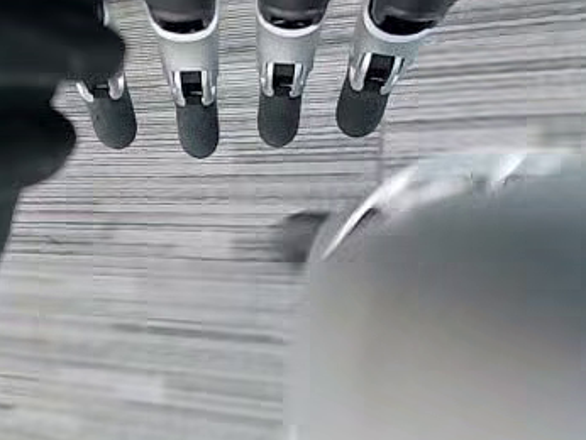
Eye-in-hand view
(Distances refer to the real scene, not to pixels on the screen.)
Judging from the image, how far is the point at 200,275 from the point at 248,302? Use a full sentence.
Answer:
The point at 200,275 and the point at 248,302 are 6.5 cm apart.
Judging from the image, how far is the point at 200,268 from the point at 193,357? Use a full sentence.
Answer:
The point at 200,268 and the point at 193,357 are 11.0 cm apart.
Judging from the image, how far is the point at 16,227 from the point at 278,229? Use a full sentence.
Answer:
The point at 16,227 and the point at 278,229 are 35.5 cm apart.
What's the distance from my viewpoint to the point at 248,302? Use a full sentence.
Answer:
From the lens, the point at 248,302 is about 62.0 cm away.
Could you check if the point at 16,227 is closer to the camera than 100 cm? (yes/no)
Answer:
Yes
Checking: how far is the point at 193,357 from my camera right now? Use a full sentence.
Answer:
The point at 193,357 is at a depth of 63.0 cm.
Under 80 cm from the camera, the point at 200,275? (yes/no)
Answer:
Yes
